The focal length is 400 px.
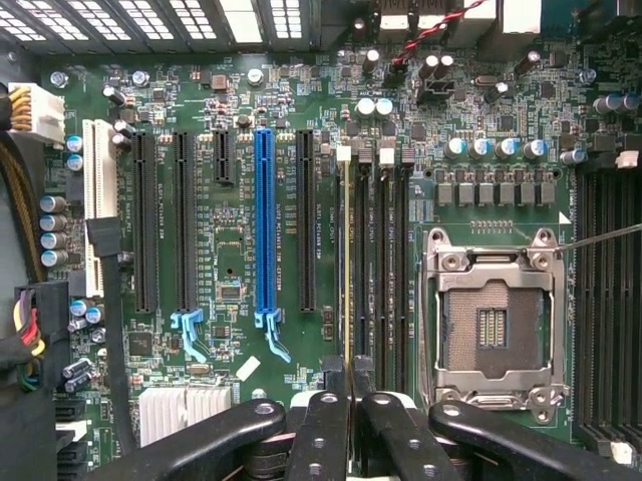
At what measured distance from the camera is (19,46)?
0.191m

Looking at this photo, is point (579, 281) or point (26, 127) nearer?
point (26, 127)

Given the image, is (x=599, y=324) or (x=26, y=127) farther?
(x=599, y=324)

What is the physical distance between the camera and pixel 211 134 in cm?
20.2

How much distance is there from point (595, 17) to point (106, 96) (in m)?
0.242

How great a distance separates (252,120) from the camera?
0.202 m

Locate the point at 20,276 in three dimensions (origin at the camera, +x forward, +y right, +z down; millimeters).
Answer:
(196, -150, 15)

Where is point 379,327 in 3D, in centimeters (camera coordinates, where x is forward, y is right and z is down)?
(20.2, 3.1, 4.2)

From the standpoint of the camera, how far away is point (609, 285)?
20.3cm

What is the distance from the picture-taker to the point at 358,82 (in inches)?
7.95

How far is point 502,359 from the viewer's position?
20.3 cm

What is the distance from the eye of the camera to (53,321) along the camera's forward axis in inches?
7.47

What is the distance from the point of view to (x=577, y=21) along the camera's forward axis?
19.9 centimetres

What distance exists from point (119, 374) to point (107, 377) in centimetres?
1.2

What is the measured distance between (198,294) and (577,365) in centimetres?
20.1

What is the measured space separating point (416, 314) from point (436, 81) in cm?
11.6
